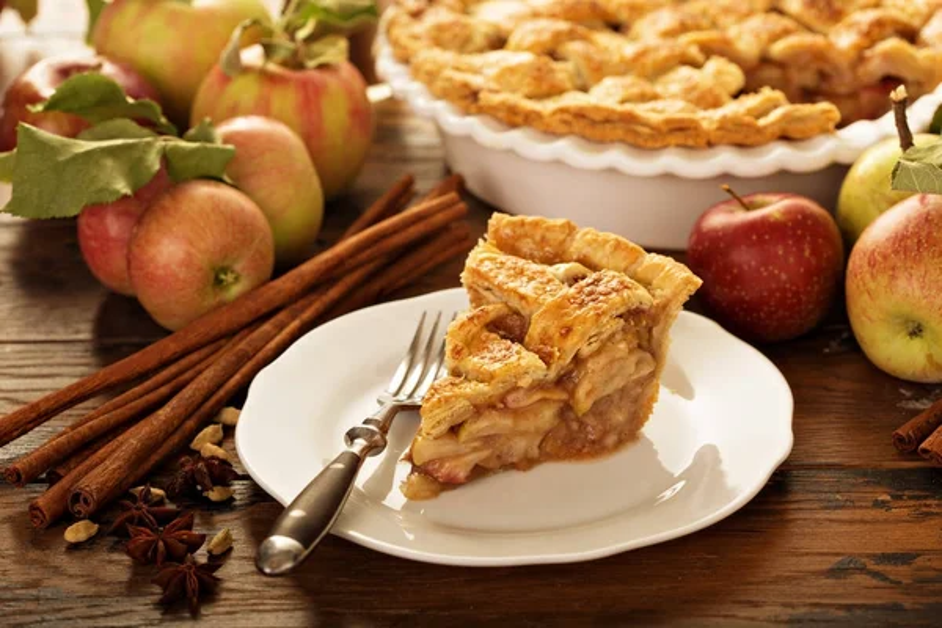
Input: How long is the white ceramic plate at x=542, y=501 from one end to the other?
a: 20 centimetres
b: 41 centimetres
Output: a: 20 centimetres
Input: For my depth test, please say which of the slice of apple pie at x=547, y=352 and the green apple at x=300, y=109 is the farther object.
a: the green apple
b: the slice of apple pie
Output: a: the green apple
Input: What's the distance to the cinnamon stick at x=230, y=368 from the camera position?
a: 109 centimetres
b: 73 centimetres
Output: b: 73 centimetres
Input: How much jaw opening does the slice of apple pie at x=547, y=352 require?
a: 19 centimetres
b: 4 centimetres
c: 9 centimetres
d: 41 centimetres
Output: c: 9 centimetres
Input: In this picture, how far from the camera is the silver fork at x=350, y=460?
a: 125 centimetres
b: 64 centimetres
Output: b: 64 centimetres
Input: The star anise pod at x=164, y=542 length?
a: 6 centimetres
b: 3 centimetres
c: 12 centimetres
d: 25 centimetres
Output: b: 3 centimetres
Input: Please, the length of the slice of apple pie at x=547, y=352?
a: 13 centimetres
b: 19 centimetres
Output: a: 13 centimetres
